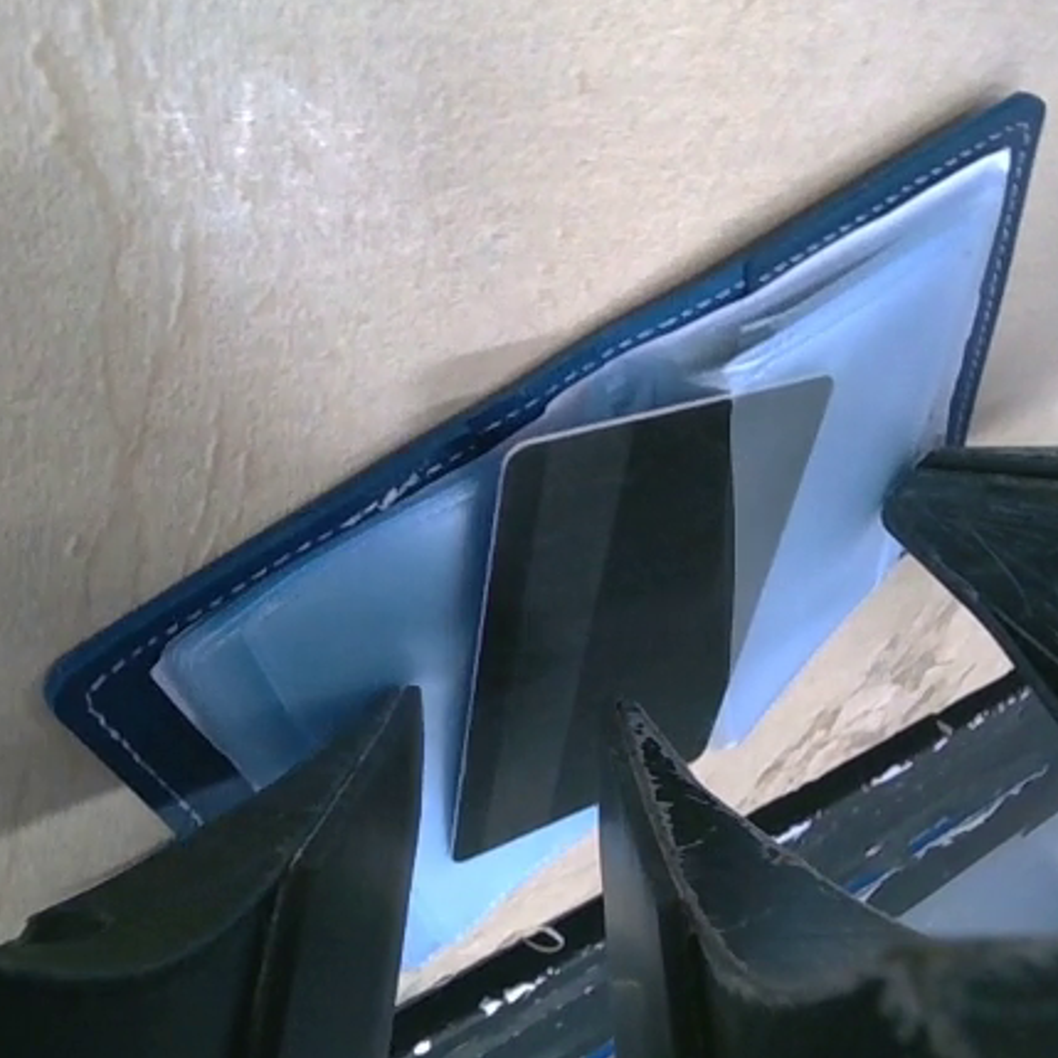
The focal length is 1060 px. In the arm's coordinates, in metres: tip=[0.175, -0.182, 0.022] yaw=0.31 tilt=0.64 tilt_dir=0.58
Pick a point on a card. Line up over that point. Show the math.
Card: at (600, 561)
Where the gripper would land: (472, 677)
Error right in the picture ~ 0.022 m
Error up in the picture ~ 0.013 m
Picture right, in the arm's axes = (cos(yaw), sin(yaw)) = (cos(0.31), sin(0.31)) = (0.952, 0.305)
Picture up, in the arm's axes = (-sin(yaw), cos(yaw)) = (-0.305, 0.952)
Move = error right * picture right + error up * picture up = 0.022 * (0.952, 0.305) + 0.013 * (-0.305, 0.952) = (0.017, 0.019) m
Goal = tip + move = (0.175, -0.182) + (0.017, 0.019) = (0.192, -0.163) m
Distance to move = sqrt(0.017**2 + 0.019**2) = 0.025 m
Already lined up (within 0.02 m)? 0.025 >= 0.02, so no
